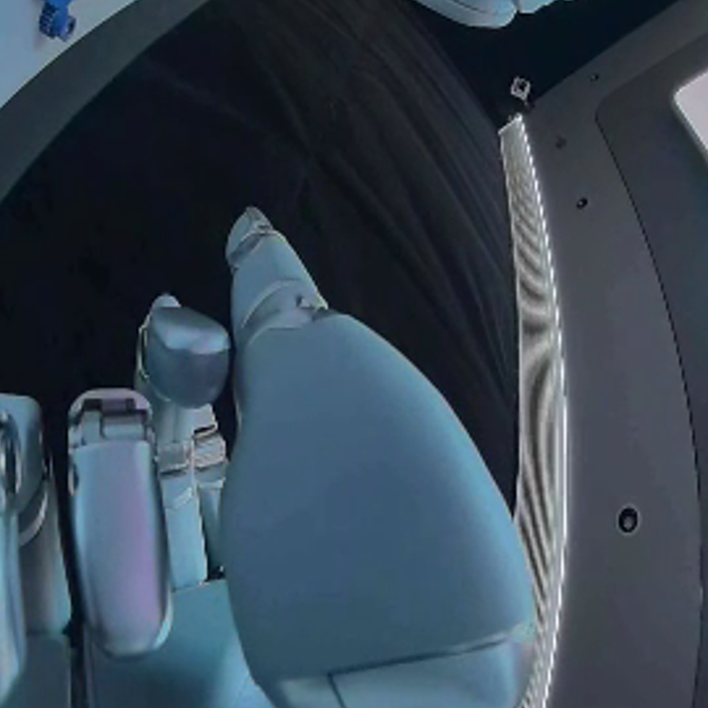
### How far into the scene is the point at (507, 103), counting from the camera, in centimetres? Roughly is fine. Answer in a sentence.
The distance from the camera to the point at (507, 103) is 275 cm.

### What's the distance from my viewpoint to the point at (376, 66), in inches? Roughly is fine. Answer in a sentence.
From the lens, the point at (376, 66) is about 52 in away.

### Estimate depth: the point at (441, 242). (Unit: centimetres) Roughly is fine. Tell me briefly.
The point at (441, 242) is at a depth of 129 cm.

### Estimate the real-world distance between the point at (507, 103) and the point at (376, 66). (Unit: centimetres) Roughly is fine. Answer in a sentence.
The direct distance between the point at (507, 103) and the point at (376, 66) works out to 205 cm.

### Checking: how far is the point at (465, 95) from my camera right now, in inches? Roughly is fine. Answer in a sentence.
The point at (465, 95) has a depth from the camera of 93 in.

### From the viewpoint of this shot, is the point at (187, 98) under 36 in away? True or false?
True.

